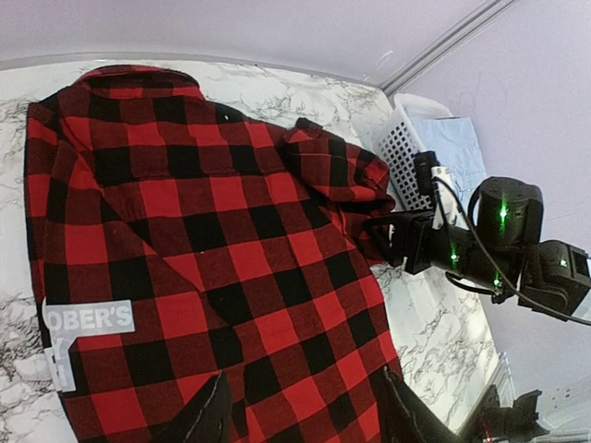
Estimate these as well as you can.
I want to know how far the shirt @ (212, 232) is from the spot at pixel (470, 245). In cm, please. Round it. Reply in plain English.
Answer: Best guess: 28cm.
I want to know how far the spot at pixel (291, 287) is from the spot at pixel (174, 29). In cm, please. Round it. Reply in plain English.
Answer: Best guess: 38cm.
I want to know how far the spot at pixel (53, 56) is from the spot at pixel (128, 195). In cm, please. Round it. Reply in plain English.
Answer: Best guess: 23cm.
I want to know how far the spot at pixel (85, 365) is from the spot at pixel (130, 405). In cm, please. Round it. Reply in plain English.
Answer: Best guess: 5cm.
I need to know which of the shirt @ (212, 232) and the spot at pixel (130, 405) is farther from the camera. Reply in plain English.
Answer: The shirt @ (212, 232).
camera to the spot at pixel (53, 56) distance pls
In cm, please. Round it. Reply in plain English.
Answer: About 26cm.
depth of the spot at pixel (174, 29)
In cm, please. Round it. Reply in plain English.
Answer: Maybe 34cm.
